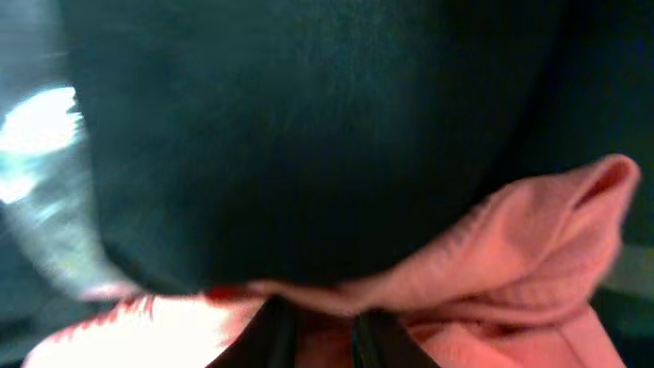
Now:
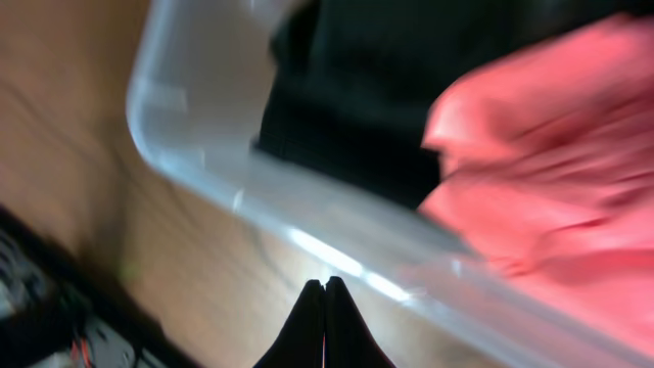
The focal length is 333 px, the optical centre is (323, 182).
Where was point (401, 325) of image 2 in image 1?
out of view
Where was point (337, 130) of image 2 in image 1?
out of view
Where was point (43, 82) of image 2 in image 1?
out of view
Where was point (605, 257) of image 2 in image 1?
out of view
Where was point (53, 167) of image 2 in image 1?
out of view
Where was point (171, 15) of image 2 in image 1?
out of view
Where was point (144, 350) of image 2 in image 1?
out of view
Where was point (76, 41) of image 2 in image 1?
out of view
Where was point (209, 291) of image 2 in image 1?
out of view
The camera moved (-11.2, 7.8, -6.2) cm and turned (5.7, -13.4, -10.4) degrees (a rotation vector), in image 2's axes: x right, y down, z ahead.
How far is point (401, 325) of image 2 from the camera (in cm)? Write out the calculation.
In image 1: out of view, so can't triangulate
Depth ~ 25.7 cm
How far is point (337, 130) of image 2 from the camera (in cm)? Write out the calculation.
In image 1: out of view, so can't triangulate
Depth ~ 18.1 cm
